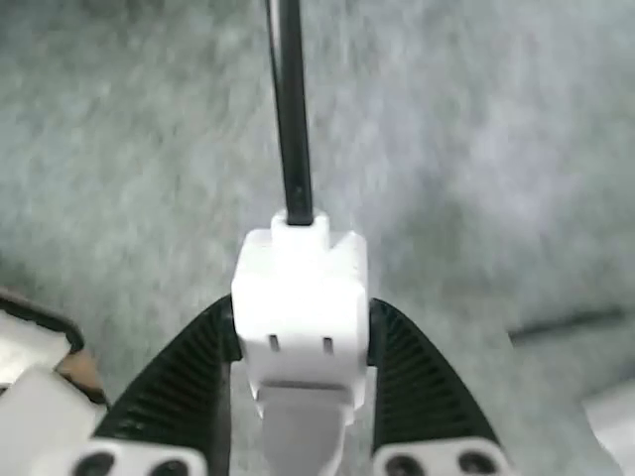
The estimated depth of the spot at (x=497, y=30) from the camera is 128 millimetres.
The estimated depth of the spot at (x=218, y=55) from the camera is 142 millimetres.
The estimated depth of the white outlet socket at (x=297, y=289) from the camera is 108 millimetres.
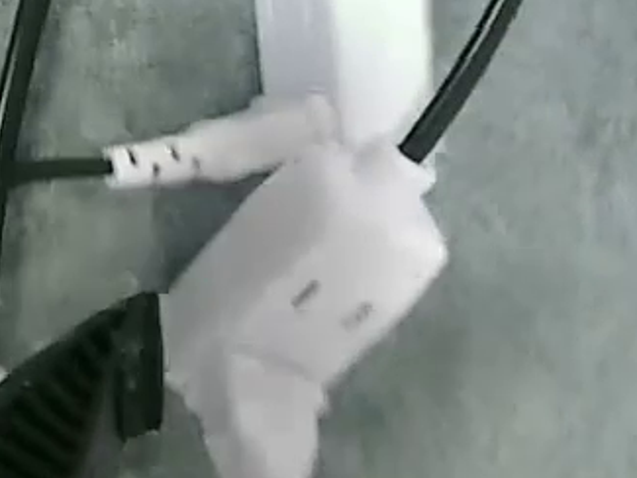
The estimated depth of the spot at (x=420, y=138) from the camera is 163 millimetres.
The estimated depth of the white block at (x=340, y=8) from the camera is 149 millimetres.
The estimated depth of the spot at (x=128, y=104) from the camera is 154 millimetres.
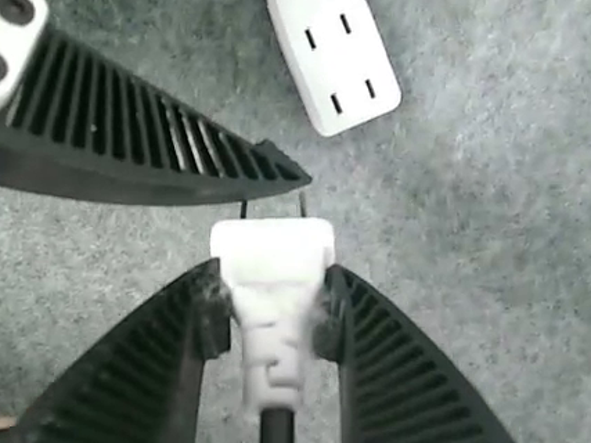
The estimated depth of the socket at (x=332, y=44) from the camera is 193 millimetres.
The estimated depth of the plug at (x=273, y=252) from the camera is 125 millimetres.
The estimated depth of the spot at (x=122, y=417) from the camera is 89 millimetres.
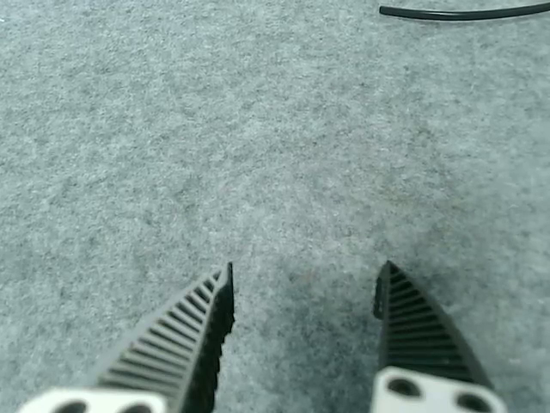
The estimated depth of the spot at (x=314, y=372) from the camera is 160 millimetres.
The estimated depth of the spot at (x=390, y=231) from the camera is 187 millimetres.
The estimated depth of the spot at (x=497, y=286) from the camera is 168 millimetres.
